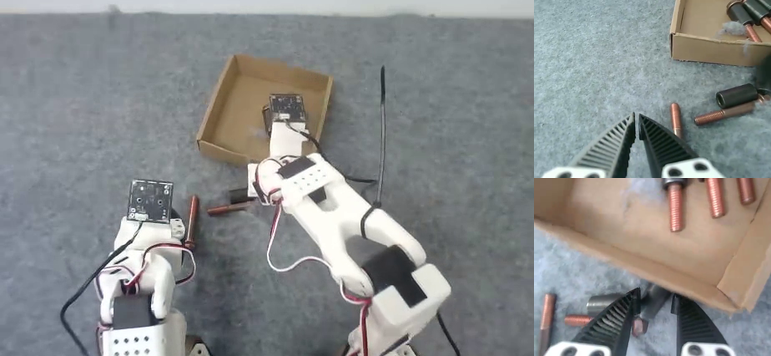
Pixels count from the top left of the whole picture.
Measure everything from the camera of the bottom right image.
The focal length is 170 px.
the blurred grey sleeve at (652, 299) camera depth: 12 cm
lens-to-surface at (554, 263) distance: 15 cm
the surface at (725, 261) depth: 12 cm
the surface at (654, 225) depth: 13 cm
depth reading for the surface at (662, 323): 13 cm
